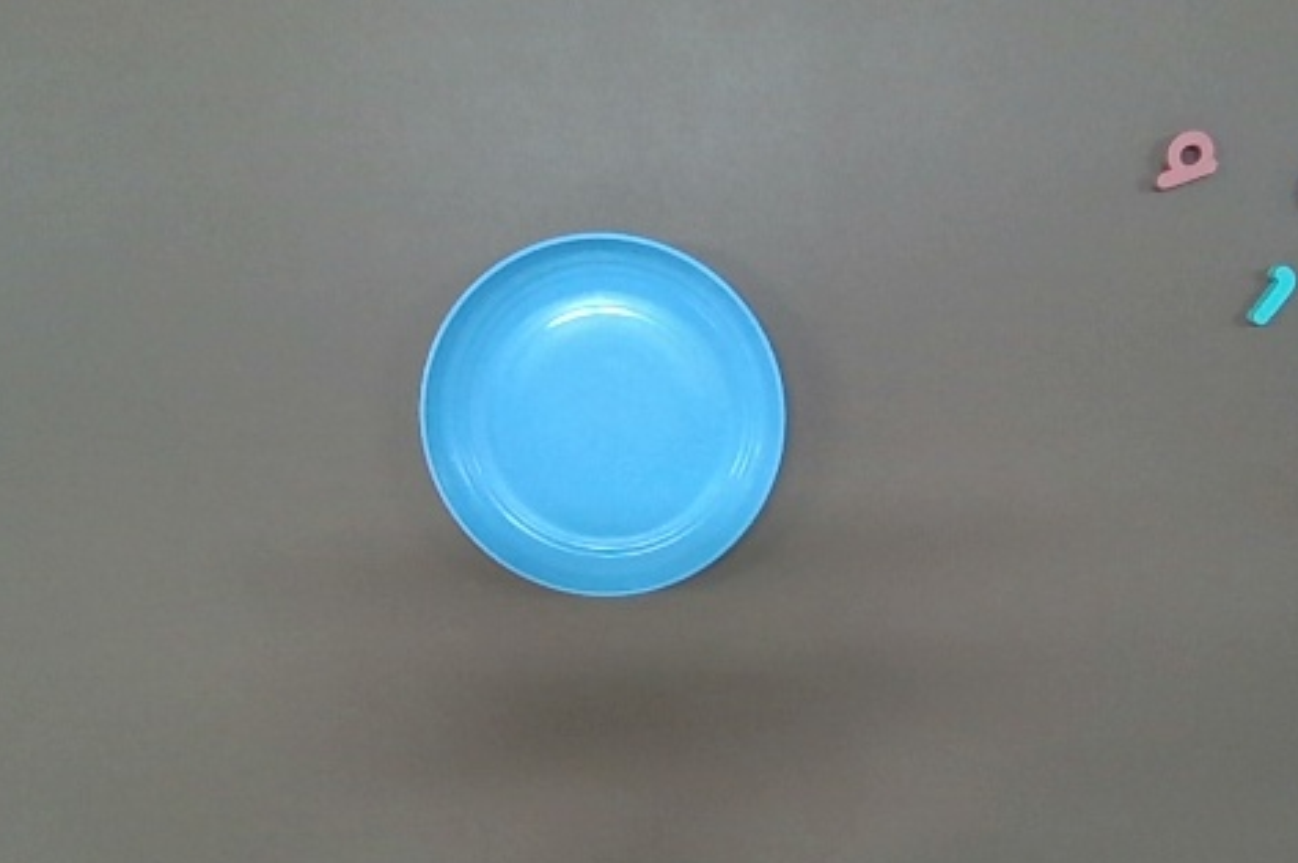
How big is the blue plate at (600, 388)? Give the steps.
Real span ~ 19.7 cm
Opposite edges: (422, 415), (785, 415)
Span in the image = 785 - 422 = 363 px
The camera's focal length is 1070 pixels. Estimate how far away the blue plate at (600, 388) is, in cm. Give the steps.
Distance from the camera = focal length * real span / span in the image = 1070 * 19.7 / 363 = 58.1 cm
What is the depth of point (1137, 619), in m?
0.628
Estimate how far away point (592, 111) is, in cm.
56.2
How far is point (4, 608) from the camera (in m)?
0.626
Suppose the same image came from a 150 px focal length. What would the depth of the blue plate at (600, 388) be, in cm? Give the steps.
Distance from the camera = focal length * real span / span in the image = 150 * 19.7 / 363 = 8.1 cm
